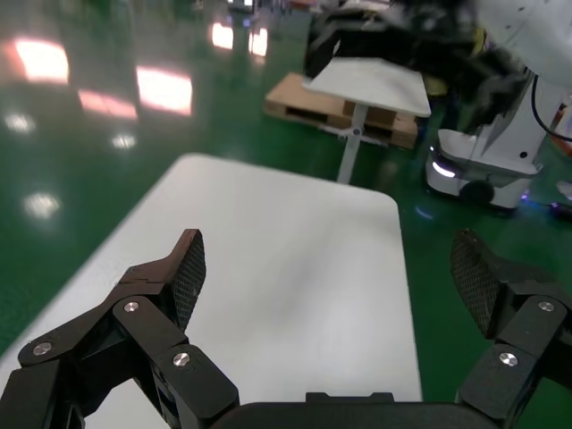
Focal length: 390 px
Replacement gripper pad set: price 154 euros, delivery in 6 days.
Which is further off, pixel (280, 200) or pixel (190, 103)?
Pixel (190, 103).
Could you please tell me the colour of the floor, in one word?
Green
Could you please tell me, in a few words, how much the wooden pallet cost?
Sorry, the photo can't tell.
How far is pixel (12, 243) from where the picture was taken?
1.5 meters.
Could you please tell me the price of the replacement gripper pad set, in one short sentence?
The replacement gripper pad set costs 154 euros.
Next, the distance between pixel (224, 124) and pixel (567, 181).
2.2 meters.
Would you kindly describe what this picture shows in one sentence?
A black two-fingered gripper is held over a white tabletop in an indoor space with a shiny green floor, with another white table, a wooden pallet and some white equipment in the background.
